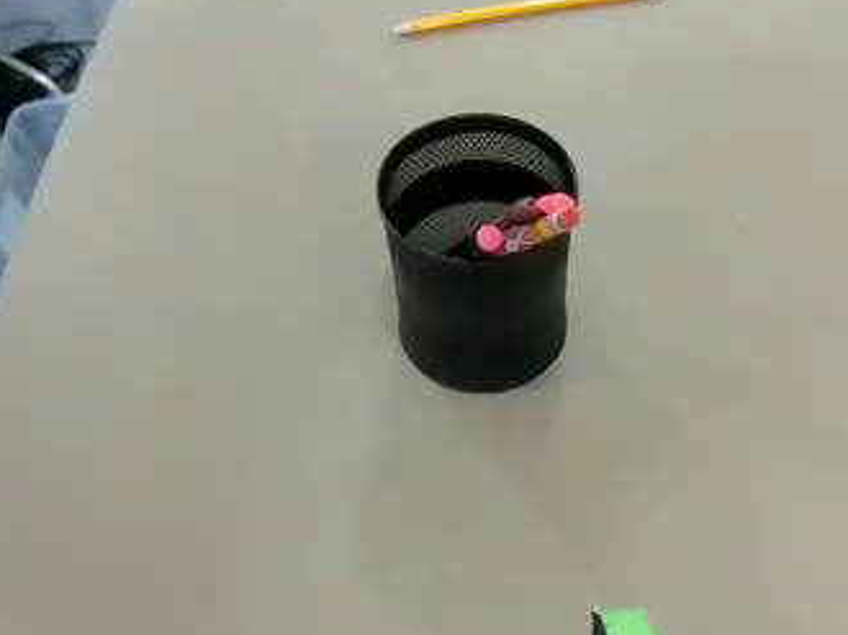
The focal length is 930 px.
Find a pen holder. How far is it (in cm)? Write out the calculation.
Position in the image: (481, 320)
Edge pixels: (477, 114), (477, 392)
Apparent span = 392 - 114 = 278 px
Actual span ≈ 12.6 cm
Depth = focal length · actual span / apparent span = 930 · 12.6 / 278 = 42.2 cm
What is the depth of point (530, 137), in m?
0.382
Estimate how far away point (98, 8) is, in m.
2.251
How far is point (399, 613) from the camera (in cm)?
38.8
